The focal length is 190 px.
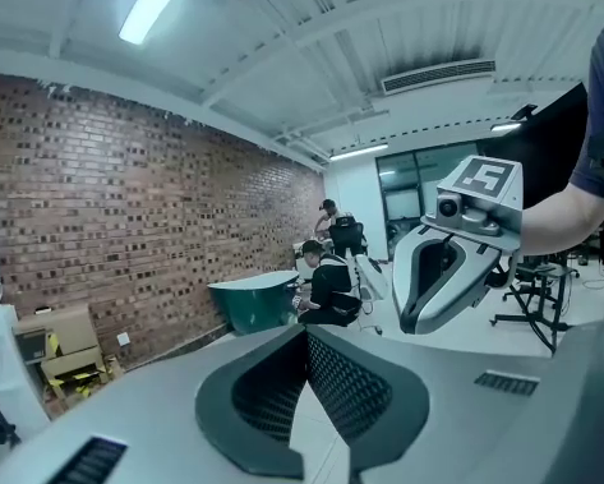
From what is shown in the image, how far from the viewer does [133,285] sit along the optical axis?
1.317 metres

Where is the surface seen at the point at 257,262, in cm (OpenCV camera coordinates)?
(-62.4, 29.0, 266.3)

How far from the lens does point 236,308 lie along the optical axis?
178.7cm

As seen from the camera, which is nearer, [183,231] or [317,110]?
[183,231]

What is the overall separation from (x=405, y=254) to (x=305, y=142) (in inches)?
139.87

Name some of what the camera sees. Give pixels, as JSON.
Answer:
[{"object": "brick wall", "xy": [118, 222]}]

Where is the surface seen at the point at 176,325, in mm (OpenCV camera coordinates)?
(-1195, 824, 1620)

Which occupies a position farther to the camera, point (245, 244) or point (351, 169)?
point (351, 169)

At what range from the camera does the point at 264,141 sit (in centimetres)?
286.7

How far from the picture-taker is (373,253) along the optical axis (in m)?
4.488

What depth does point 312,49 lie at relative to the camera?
1402 millimetres

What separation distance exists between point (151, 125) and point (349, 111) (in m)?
2.399

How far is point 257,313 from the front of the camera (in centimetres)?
182.4

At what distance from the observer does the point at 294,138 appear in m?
2.997

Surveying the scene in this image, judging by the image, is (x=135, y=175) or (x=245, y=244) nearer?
(x=135, y=175)

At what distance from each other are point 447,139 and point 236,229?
14.616 ft

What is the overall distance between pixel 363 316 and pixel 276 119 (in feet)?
10.293

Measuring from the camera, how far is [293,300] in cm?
214.1
